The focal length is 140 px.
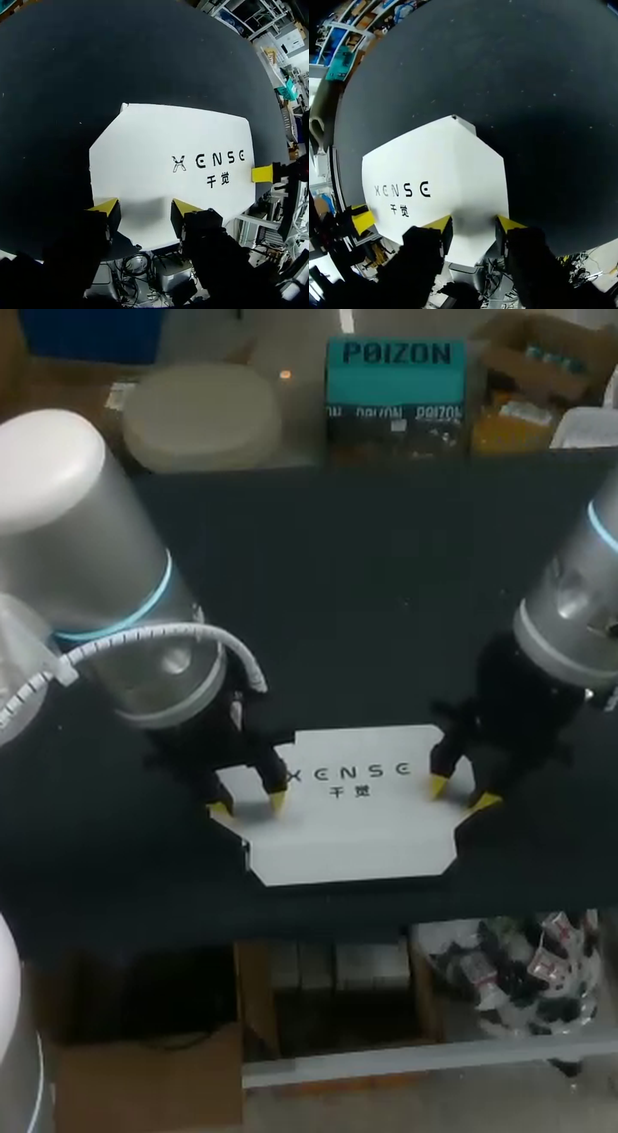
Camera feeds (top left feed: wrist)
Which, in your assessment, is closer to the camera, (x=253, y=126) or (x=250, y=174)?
(x=250, y=174)

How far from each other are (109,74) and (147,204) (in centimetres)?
16.8

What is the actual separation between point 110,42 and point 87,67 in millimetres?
65

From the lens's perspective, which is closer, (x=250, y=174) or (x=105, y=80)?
(x=105, y=80)

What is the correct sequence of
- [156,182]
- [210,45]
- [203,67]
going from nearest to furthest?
[156,182] → [203,67] → [210,45]

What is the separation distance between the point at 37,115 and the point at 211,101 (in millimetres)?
269

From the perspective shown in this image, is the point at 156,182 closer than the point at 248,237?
Yes

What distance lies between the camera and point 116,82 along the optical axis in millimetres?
156

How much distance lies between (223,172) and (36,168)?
233mm

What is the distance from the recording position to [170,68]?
0.614 ft

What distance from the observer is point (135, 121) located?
12.5cm

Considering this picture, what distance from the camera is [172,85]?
18.5 cm

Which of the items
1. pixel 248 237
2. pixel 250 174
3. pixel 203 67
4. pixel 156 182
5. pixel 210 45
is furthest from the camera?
pixel 248 237

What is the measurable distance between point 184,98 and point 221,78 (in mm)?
130

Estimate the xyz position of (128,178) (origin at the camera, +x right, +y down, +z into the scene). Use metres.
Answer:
(-0.023, 0.022, 0.120)

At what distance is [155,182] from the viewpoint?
0.128 m

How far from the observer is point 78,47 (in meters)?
0.137

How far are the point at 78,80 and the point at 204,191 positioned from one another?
0.692 feet

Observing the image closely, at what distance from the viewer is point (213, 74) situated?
8.77 inches

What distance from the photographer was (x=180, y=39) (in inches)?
8.10

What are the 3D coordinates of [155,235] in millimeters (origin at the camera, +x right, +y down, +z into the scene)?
(2, 81, 120)

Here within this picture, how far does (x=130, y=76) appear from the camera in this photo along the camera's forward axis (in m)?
0.163

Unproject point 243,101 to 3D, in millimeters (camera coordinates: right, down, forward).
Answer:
(212, -121, 252)
